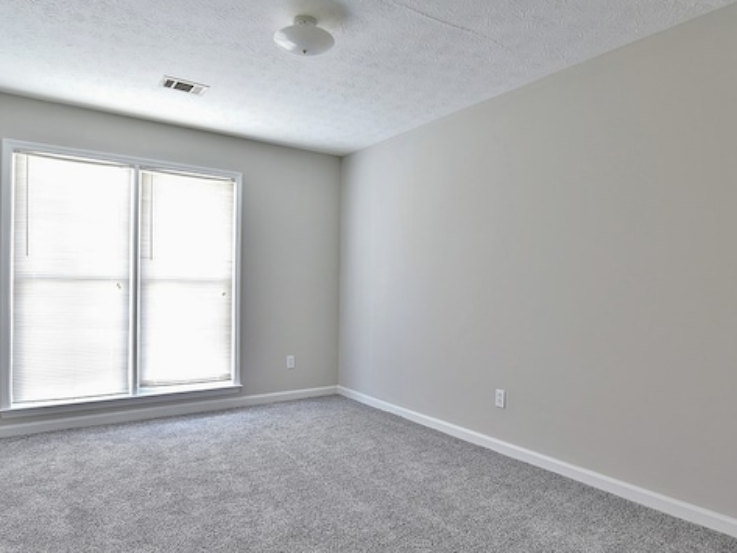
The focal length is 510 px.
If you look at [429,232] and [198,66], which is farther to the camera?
[429,232]

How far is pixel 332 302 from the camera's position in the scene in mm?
5434

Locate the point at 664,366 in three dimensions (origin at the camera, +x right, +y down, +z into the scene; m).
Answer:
(1.56, 0.48, 2.78)

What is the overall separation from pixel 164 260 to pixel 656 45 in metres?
3.85

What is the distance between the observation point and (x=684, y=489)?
267 cm

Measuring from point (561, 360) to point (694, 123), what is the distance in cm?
149

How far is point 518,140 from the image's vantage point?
3.59m

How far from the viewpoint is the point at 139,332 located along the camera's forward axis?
4.29 meters

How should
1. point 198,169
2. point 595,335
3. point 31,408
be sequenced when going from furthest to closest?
point 198,169, point 31,408, point 595,335

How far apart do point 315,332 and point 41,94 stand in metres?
3.12

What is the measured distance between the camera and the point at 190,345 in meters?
4.59

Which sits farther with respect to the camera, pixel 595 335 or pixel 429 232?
pixel 429 232

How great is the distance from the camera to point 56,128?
3.93 metres

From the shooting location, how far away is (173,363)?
4.49m

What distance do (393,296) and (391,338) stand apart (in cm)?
39

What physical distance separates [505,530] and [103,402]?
3.25 m

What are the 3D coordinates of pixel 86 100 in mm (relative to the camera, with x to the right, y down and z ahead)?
(-2155, -1342, 3850)

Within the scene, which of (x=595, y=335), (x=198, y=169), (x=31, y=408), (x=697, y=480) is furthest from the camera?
(x=198, y=169)

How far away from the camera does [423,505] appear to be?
273 centimetres

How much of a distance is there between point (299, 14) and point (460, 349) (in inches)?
102

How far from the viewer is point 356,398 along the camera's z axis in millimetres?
5160

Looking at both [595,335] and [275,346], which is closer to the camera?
[595,335]

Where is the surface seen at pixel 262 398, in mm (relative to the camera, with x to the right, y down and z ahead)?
(-1034, 1182, 4933)
